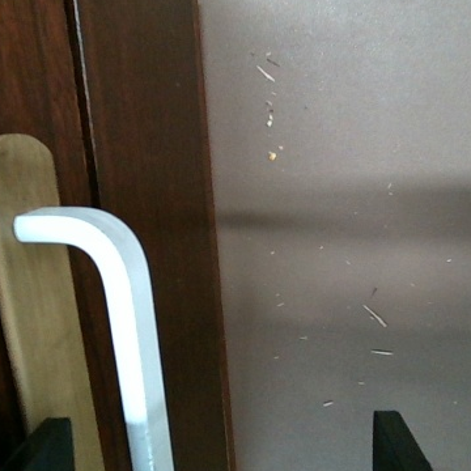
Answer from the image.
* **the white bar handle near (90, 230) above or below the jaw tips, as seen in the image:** Above.
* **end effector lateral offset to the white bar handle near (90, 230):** Left by 3.2 cm.
